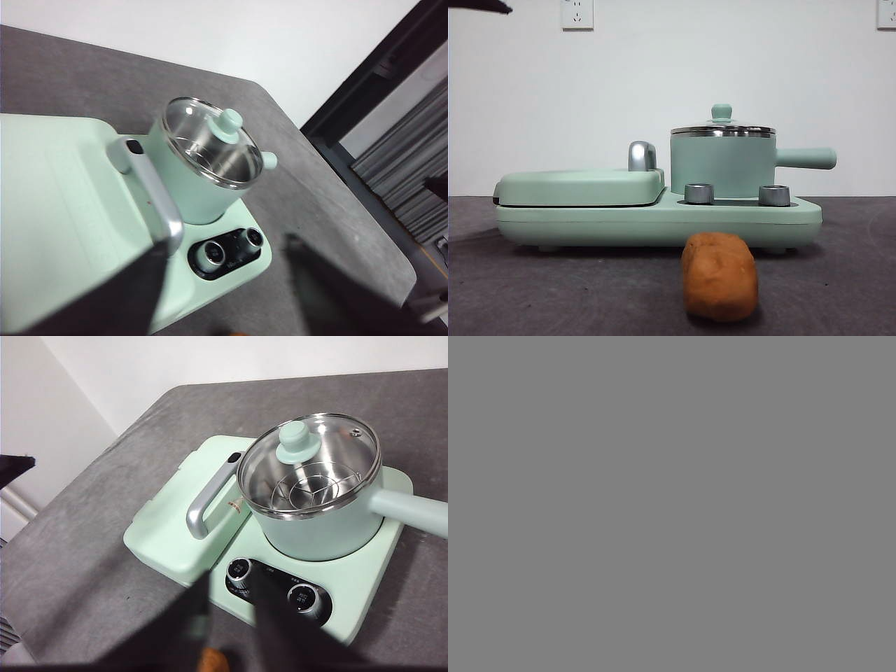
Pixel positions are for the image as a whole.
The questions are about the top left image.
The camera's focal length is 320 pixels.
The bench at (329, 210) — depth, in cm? The depth is 80.1cm.
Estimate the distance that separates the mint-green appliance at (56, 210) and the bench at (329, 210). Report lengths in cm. Best guess: 65.8cm.
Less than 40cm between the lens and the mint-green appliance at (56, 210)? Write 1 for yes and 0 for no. 1
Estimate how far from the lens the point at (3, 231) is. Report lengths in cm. It's 25.2cm away.
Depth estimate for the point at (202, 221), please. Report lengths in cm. It's about 42.7cm away.
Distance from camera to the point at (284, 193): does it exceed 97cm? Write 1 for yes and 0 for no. 0
